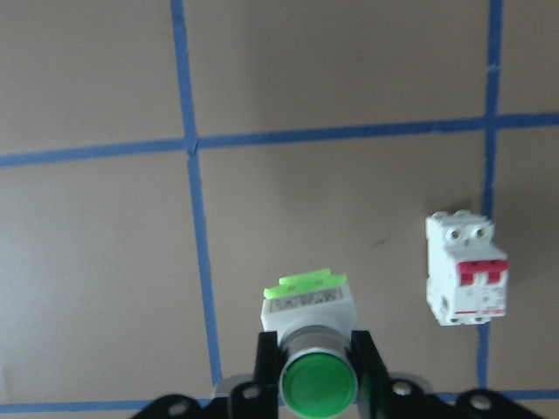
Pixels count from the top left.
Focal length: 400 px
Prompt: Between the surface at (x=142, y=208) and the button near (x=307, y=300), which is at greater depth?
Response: the surface at (x=142, y=208)

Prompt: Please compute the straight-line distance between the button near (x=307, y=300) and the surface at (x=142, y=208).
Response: 228 mm

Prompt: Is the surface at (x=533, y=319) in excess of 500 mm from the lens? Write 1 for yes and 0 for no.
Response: 0

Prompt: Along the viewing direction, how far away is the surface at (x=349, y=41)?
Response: 309 mm

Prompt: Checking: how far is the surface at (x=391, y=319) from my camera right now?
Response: 352 mm

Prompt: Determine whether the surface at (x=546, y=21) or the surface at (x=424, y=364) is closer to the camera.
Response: the surface at (x=546, y=21)

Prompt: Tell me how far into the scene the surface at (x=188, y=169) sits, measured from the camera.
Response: 338 mm

